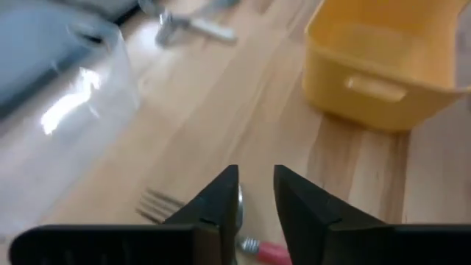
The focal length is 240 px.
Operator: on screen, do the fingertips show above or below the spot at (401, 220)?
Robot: above
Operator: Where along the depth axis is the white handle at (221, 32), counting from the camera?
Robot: about 13.4 inches
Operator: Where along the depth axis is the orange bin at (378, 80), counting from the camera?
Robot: about 7.5 inches
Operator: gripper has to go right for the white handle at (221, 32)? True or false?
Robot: false
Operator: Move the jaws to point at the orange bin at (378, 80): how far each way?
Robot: right 4.1 inches; up 1.2 inches
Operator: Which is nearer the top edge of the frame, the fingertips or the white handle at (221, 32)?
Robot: the white handle at (221, 32)
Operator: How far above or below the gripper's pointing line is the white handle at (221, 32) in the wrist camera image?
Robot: up 3.0 inches
